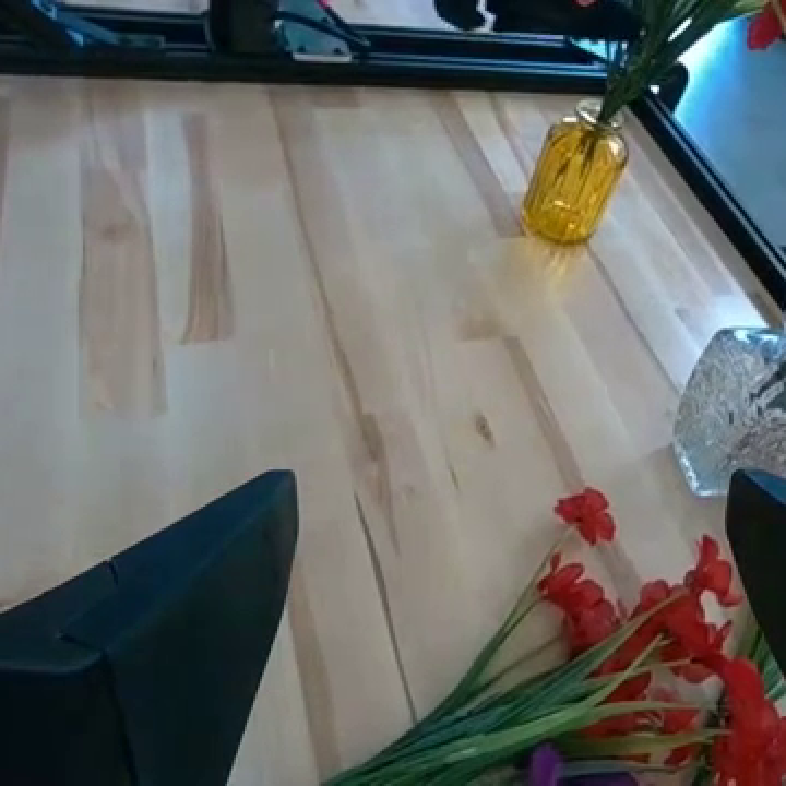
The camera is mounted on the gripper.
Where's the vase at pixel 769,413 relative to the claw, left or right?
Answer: right
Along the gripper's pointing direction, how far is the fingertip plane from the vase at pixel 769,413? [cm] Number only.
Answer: 23.8
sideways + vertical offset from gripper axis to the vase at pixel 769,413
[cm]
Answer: 14.5 right, then 8.4 down
